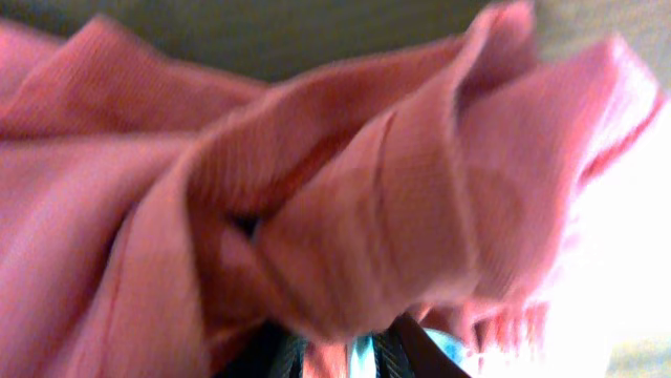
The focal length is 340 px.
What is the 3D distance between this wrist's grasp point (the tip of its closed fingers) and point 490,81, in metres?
0.08

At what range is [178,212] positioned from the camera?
0.07 meters

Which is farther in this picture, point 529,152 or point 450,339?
point 450,339

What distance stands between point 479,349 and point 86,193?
129 mm

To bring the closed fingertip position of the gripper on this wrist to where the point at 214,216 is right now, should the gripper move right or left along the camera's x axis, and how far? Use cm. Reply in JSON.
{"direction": "left", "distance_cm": 2.8}

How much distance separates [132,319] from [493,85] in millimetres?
109

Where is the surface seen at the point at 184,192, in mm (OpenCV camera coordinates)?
(-34, 1, 75)

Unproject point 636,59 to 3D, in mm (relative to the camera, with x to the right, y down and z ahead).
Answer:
(89, -39, 101)

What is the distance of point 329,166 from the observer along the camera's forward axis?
0.08 metres

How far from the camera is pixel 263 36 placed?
0.09 metres

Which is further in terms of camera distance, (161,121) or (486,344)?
(486,344)

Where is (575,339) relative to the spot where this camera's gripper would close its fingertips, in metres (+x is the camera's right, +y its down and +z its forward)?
(0.093, 0.024, 0.036)

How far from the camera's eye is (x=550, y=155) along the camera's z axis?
86 mm

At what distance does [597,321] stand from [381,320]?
0.347 ft

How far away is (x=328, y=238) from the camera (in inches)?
3.07

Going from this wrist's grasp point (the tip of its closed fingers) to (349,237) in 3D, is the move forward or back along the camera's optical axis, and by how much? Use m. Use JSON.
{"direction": "back", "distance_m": 0.019}

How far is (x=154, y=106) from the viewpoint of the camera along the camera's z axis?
9.5 centimetres

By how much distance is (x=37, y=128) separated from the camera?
8.9 centimetres

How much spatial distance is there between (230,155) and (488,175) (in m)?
0.06

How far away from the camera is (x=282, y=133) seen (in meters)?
0.09

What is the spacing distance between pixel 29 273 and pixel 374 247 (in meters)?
0.08

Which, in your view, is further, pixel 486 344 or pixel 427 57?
pixel 486 344

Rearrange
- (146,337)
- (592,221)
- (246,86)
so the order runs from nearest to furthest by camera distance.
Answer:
1. (146,337)
2. (246,86)
3. (592,221)

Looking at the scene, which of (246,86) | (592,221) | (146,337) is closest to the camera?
(146,337)

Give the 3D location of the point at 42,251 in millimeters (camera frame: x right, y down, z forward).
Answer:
(-70, 15, 80)

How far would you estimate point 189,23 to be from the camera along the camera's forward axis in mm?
90

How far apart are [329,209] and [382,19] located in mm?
55
